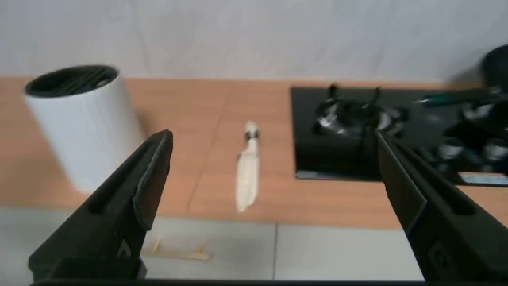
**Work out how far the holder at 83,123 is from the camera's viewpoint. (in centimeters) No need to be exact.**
41 cm

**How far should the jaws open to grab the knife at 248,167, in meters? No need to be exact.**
0.04 m

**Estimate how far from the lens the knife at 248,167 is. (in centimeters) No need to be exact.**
49 cm

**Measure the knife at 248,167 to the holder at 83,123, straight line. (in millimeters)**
285 mm

